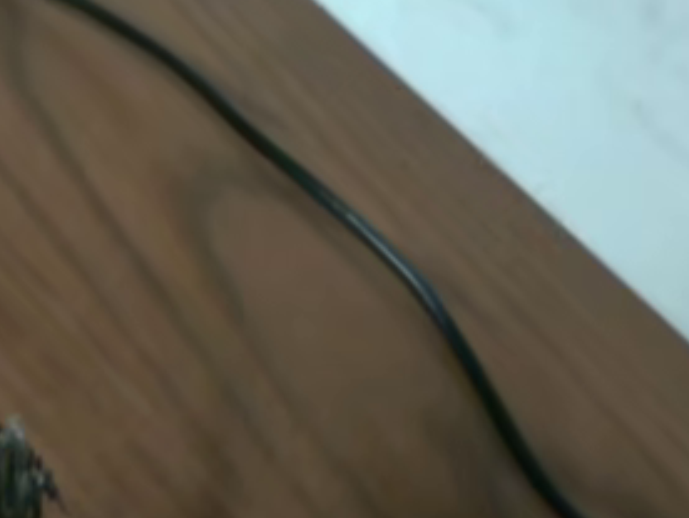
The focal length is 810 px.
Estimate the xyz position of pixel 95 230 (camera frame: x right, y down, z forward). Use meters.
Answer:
(-0.063, -0.008, 0.211)

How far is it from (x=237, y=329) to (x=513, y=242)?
0.112 metres

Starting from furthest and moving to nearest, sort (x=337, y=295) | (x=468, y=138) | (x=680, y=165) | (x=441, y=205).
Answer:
(x=468, y=138), (x=441, y=205), (x=680, y=165), (x=337, y=295)

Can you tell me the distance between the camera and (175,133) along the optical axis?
243mm

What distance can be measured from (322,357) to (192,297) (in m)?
0.037

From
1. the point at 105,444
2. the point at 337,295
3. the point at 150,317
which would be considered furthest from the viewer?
the point at 337,295

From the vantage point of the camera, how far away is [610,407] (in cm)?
24.9

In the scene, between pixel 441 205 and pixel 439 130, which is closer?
pixel 441 205

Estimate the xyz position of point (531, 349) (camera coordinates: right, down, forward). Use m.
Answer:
(0.058, 0.028, 0.250)

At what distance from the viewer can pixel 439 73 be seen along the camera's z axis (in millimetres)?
290

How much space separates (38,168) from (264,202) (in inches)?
2.46

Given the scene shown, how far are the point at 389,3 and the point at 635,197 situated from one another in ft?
0.368

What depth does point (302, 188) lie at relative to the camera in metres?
0.251

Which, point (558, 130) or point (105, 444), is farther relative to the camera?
point (558, 130)

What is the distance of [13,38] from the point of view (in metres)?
0.239

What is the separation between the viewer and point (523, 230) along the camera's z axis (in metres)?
0.284

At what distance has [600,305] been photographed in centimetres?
27.8

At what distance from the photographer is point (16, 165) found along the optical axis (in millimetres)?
213

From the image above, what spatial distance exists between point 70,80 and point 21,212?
0.053m

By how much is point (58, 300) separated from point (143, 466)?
4.5 cm

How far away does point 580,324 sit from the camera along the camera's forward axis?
267 mm

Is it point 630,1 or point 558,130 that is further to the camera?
point 558,130

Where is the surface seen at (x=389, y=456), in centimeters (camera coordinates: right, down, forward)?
(1.2, 5.0, 20.6)
